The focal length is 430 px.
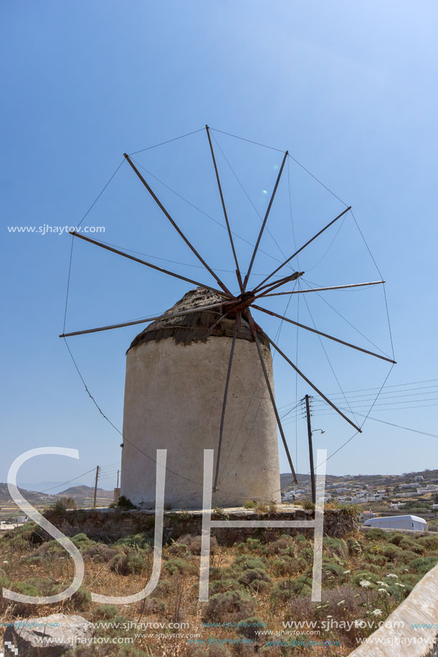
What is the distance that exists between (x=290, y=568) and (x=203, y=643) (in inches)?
115

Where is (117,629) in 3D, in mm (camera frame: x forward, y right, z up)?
(4125, -974, -2902)

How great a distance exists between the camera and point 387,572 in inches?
250

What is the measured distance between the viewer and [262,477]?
34.8 ft

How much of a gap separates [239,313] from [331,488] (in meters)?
37.7

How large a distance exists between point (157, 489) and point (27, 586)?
17.3 feet

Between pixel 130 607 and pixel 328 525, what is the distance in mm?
5651

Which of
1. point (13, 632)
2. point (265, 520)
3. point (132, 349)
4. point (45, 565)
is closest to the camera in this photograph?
point (13, 632)

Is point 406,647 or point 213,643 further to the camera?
point 213,643

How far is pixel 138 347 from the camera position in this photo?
11.7m

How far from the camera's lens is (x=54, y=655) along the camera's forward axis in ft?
11.7

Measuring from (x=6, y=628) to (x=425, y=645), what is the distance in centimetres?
352

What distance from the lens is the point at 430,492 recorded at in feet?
147

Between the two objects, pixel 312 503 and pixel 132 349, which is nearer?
pixel 312 503

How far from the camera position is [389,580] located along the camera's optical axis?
5496mm

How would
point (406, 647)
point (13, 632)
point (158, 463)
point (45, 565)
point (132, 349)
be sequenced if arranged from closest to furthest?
point (406, 647) → point (13, 632) → point (45, 565) → point (158, 463) → point (132, 349)

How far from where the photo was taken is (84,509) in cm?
1003

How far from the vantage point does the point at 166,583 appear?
563 cm

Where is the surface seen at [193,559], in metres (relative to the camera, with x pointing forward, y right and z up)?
(7.08, -0.42, -3.83)

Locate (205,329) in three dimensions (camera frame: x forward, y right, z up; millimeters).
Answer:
(10906, -347, -37)

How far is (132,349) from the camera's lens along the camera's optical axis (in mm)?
12102

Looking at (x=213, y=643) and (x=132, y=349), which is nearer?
(x=213, y=643)

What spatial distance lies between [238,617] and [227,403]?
590 centimetres
